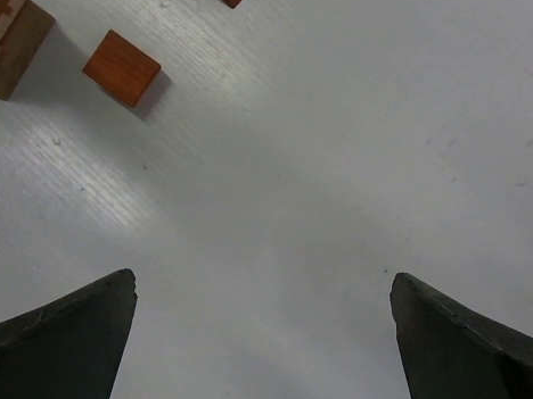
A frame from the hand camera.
Question: Which direction, left or right, aligns the end effector with the brown block at (117, 66)?
Answer: Left for the brown block at (117, 66).

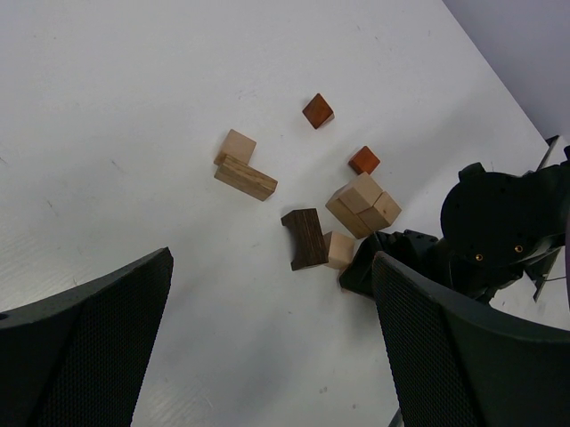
Question: Which direction, left or right, aligns the end effector with the dark brown block at (301, 221)?
Answer: Right for the dark brown block at (301, 221).

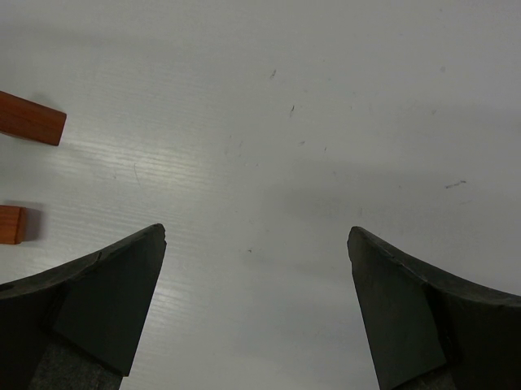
Question: Which direction, left or right, aligns the end effector with the brown cube at (13, 217)?
Answer: Left for the brown cube at (13, 217).

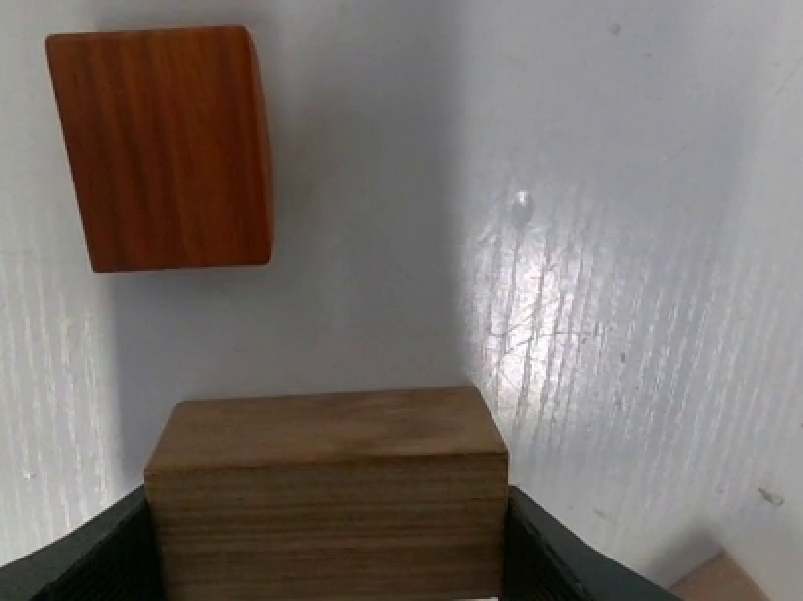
Question: Which direction, left or right, aligns the end effector with the reddish-brown block at (161, 107)?
Answer: Left for the reddish-brown block at (161, 107).

